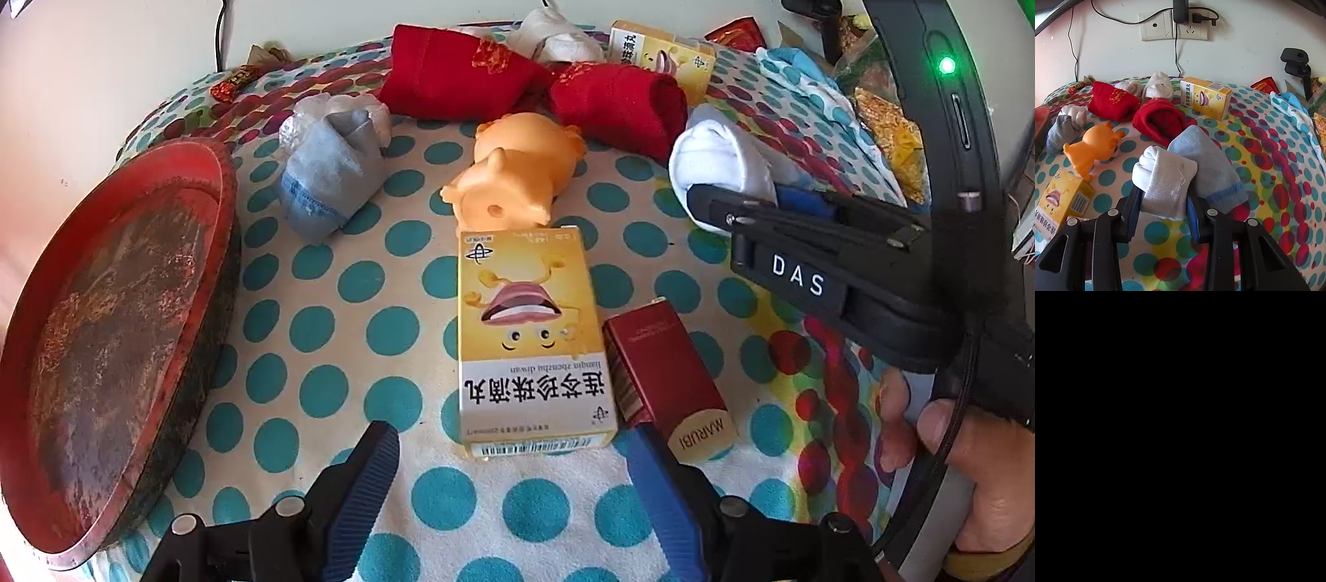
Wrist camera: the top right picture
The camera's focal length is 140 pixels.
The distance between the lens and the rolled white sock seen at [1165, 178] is 4 inches.
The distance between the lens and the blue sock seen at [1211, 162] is 5 inches.
